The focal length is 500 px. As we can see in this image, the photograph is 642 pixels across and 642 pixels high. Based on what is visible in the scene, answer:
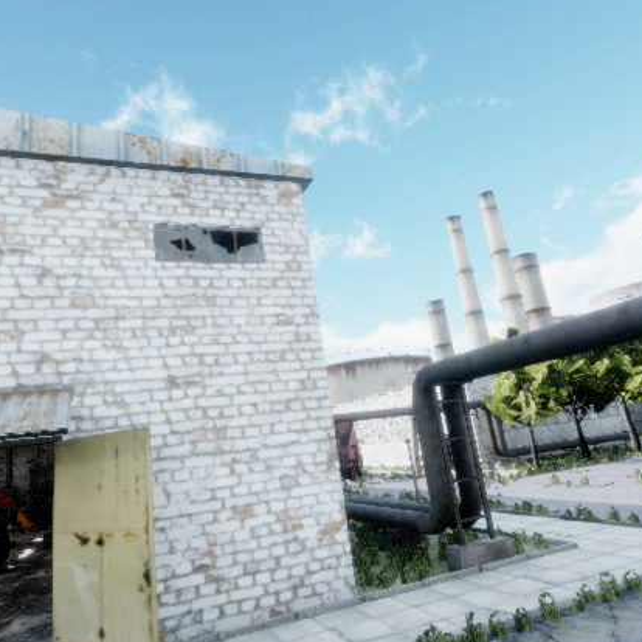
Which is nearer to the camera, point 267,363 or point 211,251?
point 267,363

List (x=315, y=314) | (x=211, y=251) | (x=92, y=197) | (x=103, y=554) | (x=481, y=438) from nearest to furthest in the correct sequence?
(x=103, y=554), (x=92, y=197), (x=315, y=314), (x=211, y=251), (x=481, y=438)

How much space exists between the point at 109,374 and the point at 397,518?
9748mm

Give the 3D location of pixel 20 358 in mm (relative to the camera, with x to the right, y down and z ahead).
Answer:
(-6508, 815, 10366)

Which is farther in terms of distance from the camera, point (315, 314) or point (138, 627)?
point (315, 314)

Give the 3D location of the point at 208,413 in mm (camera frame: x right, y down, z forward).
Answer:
(-2704, 2181, 11704)

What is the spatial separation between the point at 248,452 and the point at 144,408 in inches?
104

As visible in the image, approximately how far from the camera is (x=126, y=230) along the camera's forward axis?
12.0 m

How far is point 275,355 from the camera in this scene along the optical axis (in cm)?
1278

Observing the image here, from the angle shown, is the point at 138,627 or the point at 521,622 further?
the point at 521,622

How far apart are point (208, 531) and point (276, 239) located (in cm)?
755

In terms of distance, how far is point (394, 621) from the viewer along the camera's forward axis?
10246 millimetres

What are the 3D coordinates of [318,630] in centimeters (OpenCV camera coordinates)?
(-8, 620, 1015)

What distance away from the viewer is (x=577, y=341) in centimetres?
990

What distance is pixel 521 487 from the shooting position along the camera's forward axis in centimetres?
2784

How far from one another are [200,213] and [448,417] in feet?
30.1

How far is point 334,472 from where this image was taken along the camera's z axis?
41.3 ft

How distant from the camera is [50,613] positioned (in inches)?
468

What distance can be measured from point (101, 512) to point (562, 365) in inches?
1379

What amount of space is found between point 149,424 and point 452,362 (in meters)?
7.64

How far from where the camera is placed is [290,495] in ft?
39.4

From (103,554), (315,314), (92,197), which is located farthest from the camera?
(315,314)

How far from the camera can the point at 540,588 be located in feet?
37.1
